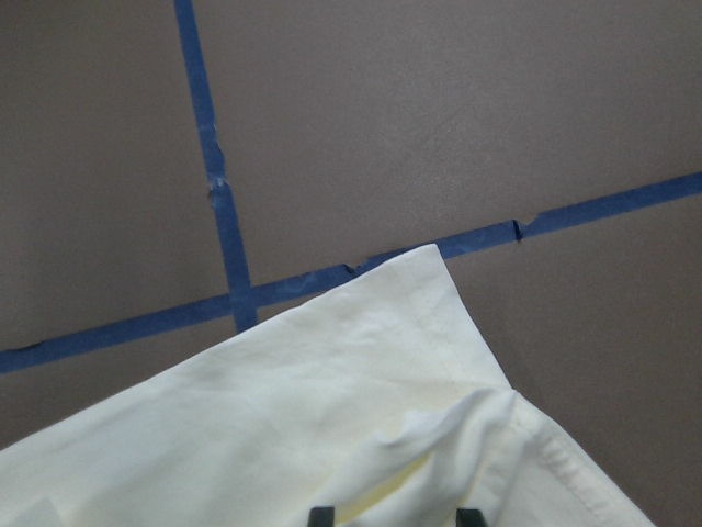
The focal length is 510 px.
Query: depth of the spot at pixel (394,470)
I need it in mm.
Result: 175 mm.
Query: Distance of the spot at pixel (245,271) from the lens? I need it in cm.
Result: 22.5 cm.
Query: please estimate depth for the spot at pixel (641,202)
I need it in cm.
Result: 22.9 cm.
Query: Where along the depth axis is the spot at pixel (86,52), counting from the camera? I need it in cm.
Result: 27.4 cm.
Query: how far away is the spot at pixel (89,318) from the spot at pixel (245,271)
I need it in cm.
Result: 7.0 cm.
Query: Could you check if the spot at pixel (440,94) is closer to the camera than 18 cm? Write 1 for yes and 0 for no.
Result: 0
